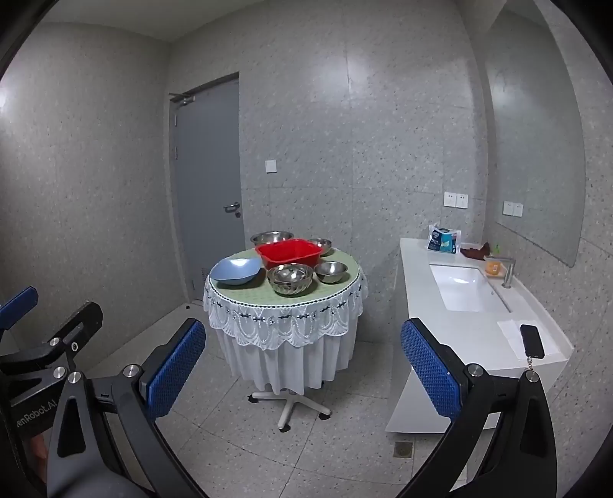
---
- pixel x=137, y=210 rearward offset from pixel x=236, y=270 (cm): 86
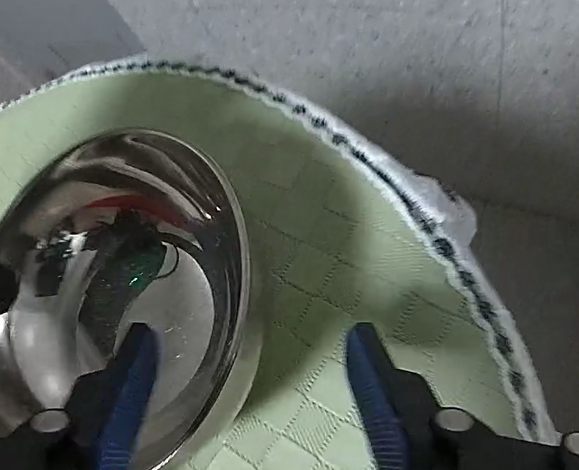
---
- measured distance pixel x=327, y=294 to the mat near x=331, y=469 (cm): 6
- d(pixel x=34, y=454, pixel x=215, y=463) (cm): 9
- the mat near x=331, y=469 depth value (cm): 13
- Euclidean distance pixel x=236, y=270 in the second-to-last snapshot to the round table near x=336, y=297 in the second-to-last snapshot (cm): 38
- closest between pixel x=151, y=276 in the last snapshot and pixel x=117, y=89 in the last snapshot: pixel x=151, y=276 in the last snapshot
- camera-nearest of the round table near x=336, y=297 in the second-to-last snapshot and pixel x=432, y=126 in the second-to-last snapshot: round table near x=336, y=297 in the second-to-last snapshot
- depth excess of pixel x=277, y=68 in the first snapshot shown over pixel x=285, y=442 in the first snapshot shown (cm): 34
